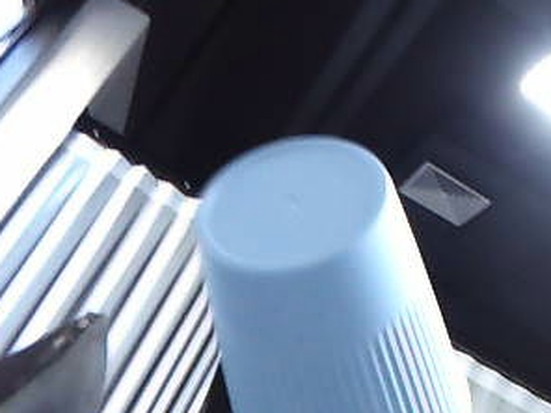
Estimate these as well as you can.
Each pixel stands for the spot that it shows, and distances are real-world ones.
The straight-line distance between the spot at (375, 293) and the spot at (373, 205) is 0.027 meters.
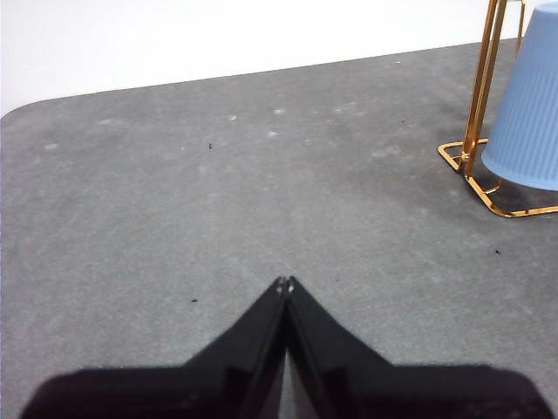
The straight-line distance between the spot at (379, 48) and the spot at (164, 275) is 0.591 meters.
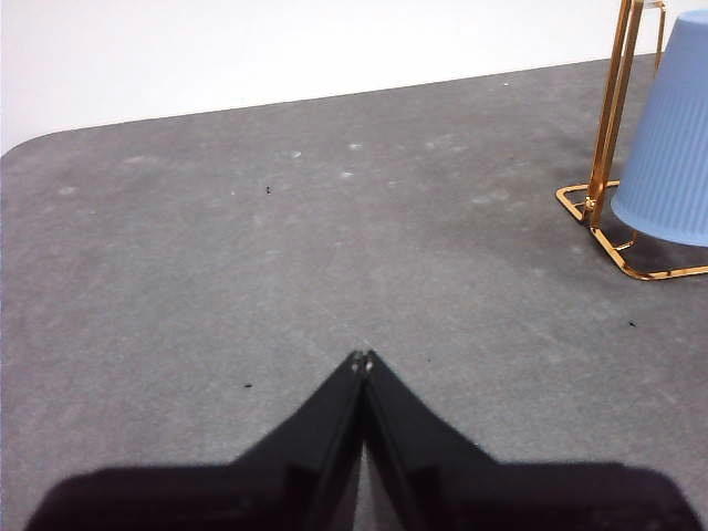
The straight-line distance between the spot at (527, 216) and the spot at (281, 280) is 0.196 meters.
